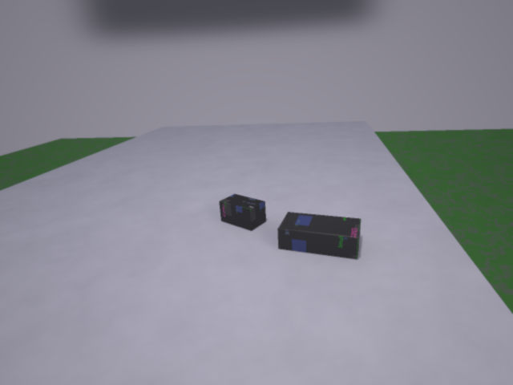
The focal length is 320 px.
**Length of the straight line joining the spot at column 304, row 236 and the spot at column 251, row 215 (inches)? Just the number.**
3.7

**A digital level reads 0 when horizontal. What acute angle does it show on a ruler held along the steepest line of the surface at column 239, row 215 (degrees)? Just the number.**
90

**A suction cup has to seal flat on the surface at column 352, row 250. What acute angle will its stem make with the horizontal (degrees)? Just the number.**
0

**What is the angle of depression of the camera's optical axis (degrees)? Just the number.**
21

